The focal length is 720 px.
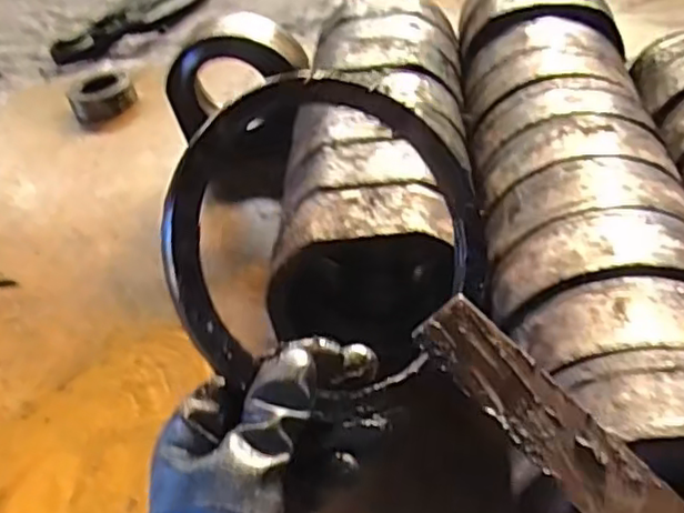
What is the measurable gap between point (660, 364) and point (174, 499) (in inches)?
21.50

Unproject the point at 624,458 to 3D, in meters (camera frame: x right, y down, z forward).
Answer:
(0.131, 0.094, 0.335)

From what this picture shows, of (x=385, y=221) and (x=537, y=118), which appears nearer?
(x=385, y=221)

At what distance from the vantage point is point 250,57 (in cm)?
152.1

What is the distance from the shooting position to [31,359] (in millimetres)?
1261

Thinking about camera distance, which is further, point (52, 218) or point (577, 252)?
point (52, 218)

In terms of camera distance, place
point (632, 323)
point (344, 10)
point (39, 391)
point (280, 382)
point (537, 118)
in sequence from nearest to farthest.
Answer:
point (280, 382) → point (632, 323) → point (537, 118) → point (39, 391) → point (344, 10)

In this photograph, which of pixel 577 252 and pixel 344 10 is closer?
pixel 577 252

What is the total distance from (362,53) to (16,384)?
82.9 centimetres

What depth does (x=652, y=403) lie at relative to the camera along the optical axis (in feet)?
2.210

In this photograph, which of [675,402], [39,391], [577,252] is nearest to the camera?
[675,402]

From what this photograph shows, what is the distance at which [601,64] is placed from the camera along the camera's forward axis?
121.2 cm

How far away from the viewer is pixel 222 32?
144.2 cm

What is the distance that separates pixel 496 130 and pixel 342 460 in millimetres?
861

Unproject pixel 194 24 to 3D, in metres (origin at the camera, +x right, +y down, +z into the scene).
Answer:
(-0.479, -0.754, 2.341)

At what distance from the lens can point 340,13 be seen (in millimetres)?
1459

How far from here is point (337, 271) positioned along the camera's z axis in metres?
1.128

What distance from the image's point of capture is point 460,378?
37.3 cm

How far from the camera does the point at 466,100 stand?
1302 millimetres

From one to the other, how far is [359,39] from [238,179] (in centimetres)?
42.1

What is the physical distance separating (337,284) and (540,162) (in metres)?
0.356

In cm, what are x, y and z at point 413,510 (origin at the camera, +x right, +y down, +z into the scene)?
(9.7, 34.3, 97.2)

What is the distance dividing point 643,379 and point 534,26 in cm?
82.9
